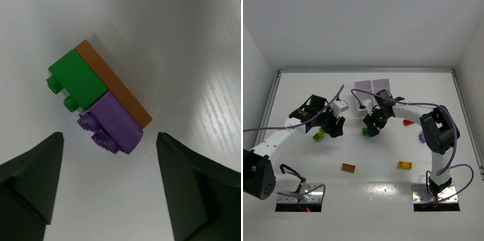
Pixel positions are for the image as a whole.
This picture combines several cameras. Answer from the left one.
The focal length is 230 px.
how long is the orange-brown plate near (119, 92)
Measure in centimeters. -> Around 6.2 centimeters long.
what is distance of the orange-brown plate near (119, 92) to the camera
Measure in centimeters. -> The camera is 13.3 centimeters from the orange-brown plate near (119, 92).
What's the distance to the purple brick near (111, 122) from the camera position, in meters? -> Roughly 0.118 meters.
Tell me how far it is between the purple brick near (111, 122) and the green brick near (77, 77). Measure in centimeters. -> Around 3.3 centimeters, point to point.
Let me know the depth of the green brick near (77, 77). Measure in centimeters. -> The green brick near (77, 77) sits about 12.9 centimeters away.
